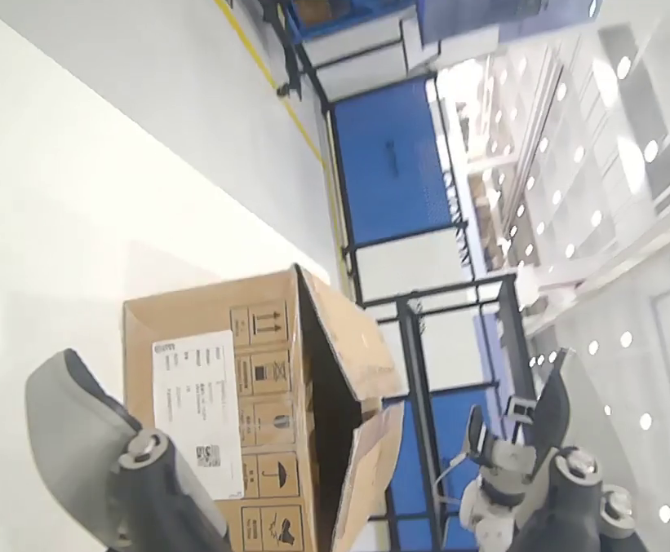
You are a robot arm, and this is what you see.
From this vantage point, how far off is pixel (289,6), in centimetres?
About 320 cm
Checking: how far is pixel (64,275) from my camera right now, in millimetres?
About 308 mm
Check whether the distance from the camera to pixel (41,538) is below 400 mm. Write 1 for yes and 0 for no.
1
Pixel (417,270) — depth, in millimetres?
About 3363 mm
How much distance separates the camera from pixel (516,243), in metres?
About 5.51 m
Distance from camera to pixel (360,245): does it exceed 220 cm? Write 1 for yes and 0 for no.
1
